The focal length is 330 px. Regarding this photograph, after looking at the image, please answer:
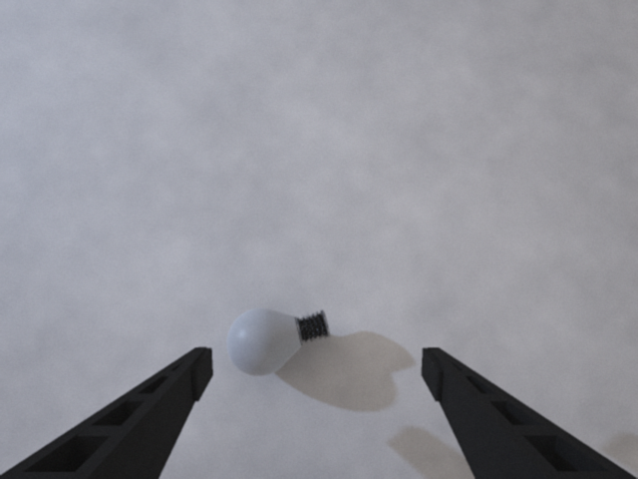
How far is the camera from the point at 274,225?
18.4 cm

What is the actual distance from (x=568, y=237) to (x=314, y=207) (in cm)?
14.7

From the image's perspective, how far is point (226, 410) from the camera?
16.0 centimetres

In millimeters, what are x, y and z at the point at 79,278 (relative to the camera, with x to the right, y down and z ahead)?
(-123, 20, 171)

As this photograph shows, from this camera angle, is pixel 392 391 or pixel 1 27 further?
pixel 1 27

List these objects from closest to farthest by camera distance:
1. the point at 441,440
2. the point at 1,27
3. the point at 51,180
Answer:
the point at 441,440, the point at 51,180, the point at 1,27

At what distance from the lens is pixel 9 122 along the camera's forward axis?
0.625 ft

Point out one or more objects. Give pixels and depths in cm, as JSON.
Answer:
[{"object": "bulb", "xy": [270, 338], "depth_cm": 14.1}]

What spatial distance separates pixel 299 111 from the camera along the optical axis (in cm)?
20.2

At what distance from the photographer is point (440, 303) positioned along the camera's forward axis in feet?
0.58

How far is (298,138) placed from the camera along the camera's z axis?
198 mm

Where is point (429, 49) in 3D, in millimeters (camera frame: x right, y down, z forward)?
(72, -124, 219)

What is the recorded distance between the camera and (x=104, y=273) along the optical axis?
0.566 feet

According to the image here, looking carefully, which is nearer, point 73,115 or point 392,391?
point 392,391

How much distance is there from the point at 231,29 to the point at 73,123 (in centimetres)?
11.1

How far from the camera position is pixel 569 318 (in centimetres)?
18.0

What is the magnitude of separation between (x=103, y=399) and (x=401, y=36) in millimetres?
269

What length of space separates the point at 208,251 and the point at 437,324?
0.415 ft
